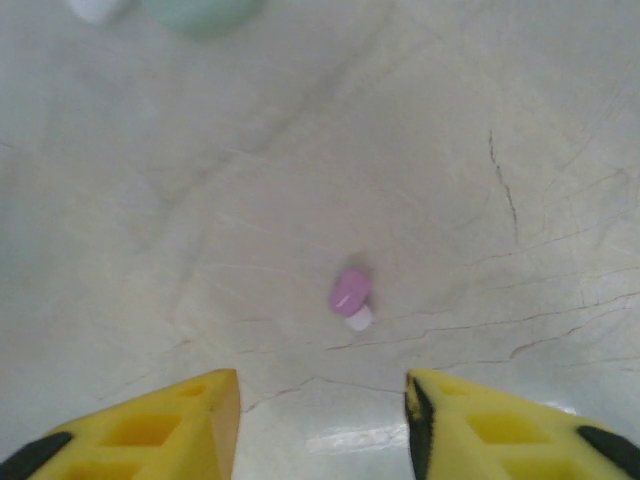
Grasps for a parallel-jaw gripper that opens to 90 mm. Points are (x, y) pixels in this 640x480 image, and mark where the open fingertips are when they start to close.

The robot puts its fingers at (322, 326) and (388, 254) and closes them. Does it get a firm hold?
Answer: Yes

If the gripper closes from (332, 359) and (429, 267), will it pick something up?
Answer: No

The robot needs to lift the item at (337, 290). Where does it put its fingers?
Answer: [[332, 324], [385, 266]]

